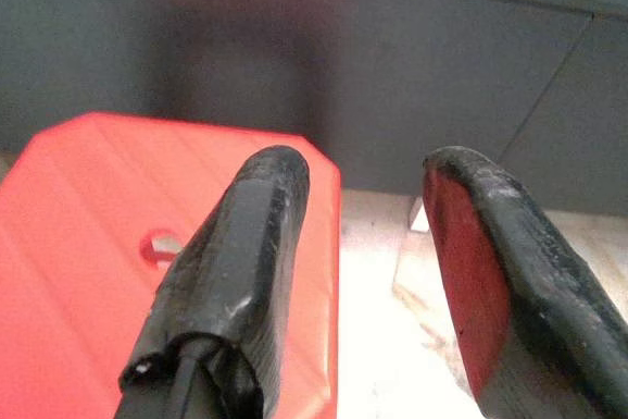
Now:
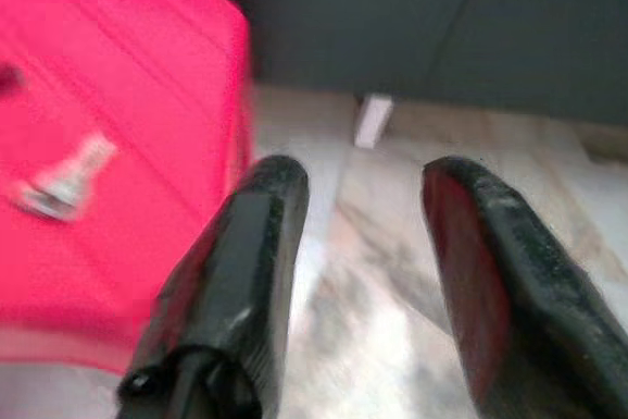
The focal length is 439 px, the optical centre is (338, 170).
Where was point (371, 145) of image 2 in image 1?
[423, 227]
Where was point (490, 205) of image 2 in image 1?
on the gripper
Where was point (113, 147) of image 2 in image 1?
hidden
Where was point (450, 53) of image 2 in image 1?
[509, 165]
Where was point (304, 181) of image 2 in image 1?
on the gripper
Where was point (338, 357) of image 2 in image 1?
out of view
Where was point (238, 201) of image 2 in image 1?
on the gripper
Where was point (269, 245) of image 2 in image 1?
on the gripper
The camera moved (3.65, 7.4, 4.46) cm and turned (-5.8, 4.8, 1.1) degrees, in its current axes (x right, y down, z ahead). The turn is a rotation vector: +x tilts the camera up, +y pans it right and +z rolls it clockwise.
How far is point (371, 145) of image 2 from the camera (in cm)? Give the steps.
Match in image 1: (423, 227)
Lens distortion: small
Without the rotation = (423, 227) rotated by (5.8, -4.8, -1.1) degrees = (385, 181)
Shift in y = 181 - 145 = 36 px
Pixels from centre = 181 - 170 = 11 px
Depth = (focal length * move down - pixels from centre * move ahead) / shift = (439 * 7.4 - 11 * 4.46) / 36 = (3248.6 - 49.06) / 36 = 3199.54 / 36 = 88.9 cm
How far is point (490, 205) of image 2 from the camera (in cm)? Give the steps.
Match in image 1: it moves with the camera, so can't triangulate
Estimated depth ~ 7.0 cm
